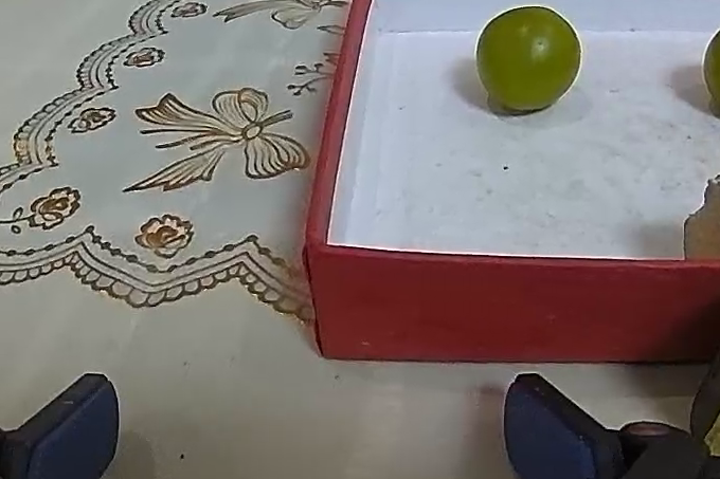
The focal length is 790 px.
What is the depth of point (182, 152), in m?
0.26
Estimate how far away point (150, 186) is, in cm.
24.6
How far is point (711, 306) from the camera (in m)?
0.15
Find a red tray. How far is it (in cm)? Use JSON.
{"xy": [381, 304], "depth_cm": 16.7}
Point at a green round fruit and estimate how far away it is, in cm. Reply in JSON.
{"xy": [528, 50], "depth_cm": 24.3}
